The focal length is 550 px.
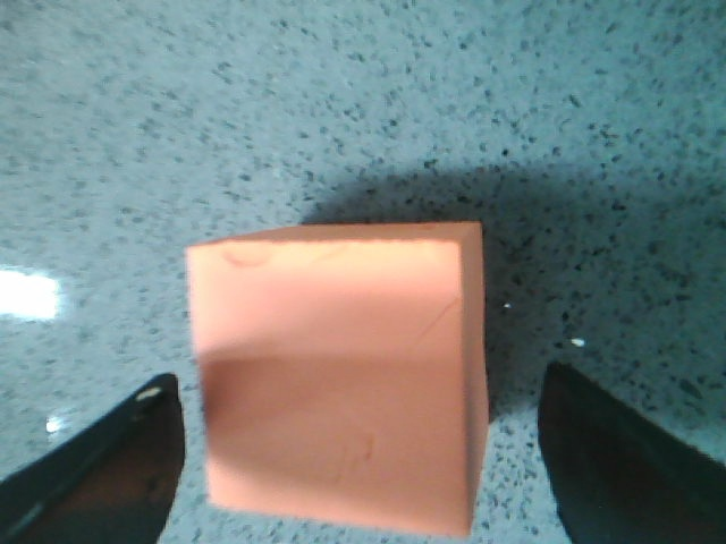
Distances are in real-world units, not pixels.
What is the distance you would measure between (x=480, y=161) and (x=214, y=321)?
0.264ft

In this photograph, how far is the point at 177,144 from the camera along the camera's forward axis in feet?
0.56

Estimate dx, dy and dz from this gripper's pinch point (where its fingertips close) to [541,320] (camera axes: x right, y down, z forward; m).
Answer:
(0.045, -0.016, 0.028)

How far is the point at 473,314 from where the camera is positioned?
117mm

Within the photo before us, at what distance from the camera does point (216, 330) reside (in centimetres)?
10.8

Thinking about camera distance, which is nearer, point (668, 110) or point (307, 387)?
point (307, 387)

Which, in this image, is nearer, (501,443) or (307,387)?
(307,387)

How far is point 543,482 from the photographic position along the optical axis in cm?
14.9

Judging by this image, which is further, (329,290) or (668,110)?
(668,110)

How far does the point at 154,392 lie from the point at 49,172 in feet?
0.39

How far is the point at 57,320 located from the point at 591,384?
169mm

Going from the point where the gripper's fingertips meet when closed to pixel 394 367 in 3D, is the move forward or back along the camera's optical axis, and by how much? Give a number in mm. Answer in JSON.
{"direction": "back", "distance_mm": 19}

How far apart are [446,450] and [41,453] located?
0.17 m

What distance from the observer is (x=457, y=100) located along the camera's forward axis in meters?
0.15

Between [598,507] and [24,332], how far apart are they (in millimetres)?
187

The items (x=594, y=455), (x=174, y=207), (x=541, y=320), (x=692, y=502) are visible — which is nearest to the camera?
(x=692, y=502)

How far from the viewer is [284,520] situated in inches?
6.75

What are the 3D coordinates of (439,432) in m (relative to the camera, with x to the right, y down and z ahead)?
(0.013, 0.030, 0.097)

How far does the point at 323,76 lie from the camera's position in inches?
6.13

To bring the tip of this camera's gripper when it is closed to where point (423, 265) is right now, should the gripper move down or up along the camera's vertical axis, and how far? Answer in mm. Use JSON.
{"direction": "up", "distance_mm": 31}

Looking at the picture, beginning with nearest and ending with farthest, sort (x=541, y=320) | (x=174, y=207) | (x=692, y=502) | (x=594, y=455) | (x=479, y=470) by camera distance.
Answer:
(x=692, y=502) < (x=594, y=455) < (x=479, y=470) < (x=541, y=320) < (x=174, y=207)

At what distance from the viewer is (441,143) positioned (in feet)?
0.49

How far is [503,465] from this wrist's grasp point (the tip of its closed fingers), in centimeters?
5.5

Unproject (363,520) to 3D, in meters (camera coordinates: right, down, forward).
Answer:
(-0.001, 0.047, 0.102)

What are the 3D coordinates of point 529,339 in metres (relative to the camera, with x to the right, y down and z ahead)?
(0.042, 0.021, 0.146)

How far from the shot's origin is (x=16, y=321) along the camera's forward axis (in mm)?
193
